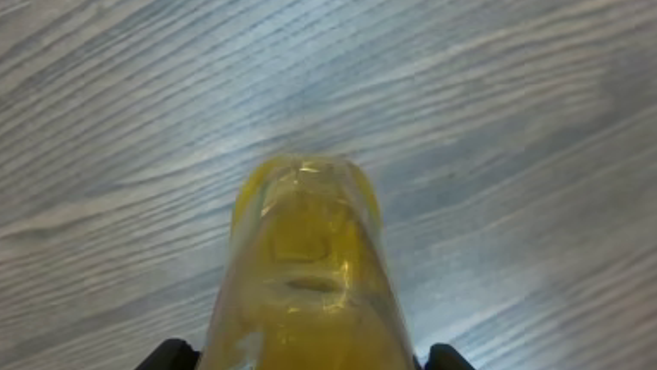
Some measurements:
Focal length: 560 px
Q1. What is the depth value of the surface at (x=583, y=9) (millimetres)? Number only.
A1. 348

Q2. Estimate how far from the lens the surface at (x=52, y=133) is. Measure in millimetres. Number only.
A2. 338

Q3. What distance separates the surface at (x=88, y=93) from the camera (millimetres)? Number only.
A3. 336

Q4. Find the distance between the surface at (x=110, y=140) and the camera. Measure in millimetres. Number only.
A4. 340

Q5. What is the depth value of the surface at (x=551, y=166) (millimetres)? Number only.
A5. 357

